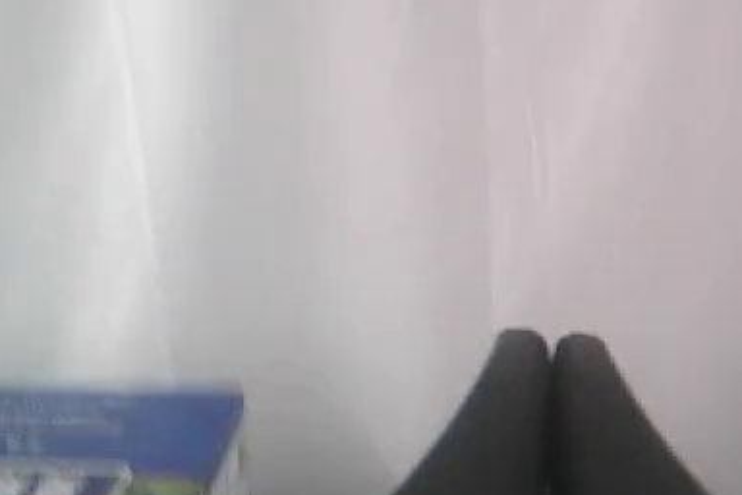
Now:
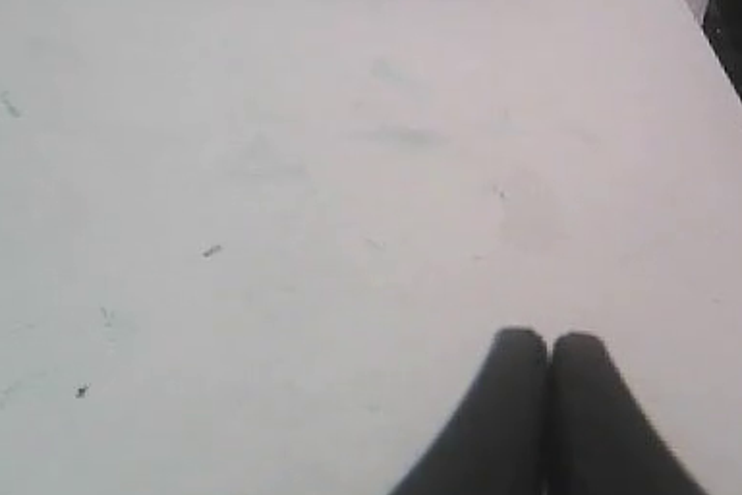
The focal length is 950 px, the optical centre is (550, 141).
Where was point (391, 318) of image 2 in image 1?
out of view
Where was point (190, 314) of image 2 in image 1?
out of view
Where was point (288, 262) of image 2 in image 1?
out of view
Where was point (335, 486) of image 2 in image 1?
out of view
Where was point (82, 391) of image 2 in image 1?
out of view
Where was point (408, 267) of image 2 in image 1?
out of view
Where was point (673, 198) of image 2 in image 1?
out of view
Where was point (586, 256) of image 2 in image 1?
out of view
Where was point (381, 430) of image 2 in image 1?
out of view
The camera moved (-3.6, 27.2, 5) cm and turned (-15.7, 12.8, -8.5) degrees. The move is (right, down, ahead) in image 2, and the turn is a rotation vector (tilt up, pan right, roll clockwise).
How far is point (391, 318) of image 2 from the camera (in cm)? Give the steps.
In image 1: out of view, so can't triangulate
Depth by eye: about 33.3 cm
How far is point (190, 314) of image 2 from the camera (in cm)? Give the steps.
In image 1: out of view, so can't triangulate
Depth by eye: about 31.2 cm
